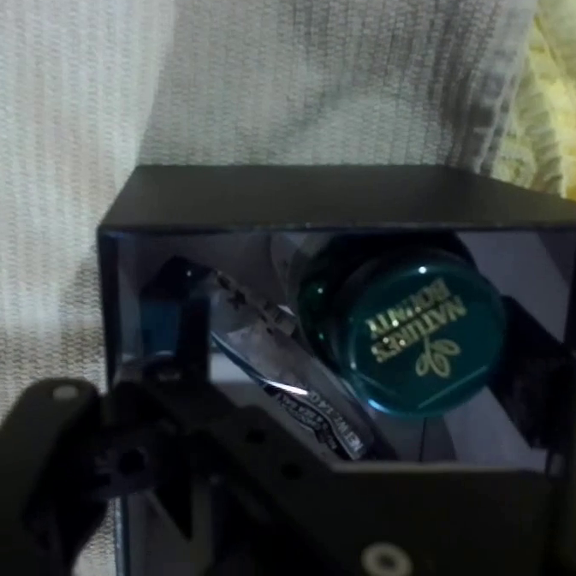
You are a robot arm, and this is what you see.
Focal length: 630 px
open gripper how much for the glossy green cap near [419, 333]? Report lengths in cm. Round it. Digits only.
4
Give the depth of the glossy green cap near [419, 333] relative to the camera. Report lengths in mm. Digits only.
142
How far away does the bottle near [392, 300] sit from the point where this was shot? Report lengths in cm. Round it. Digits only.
14
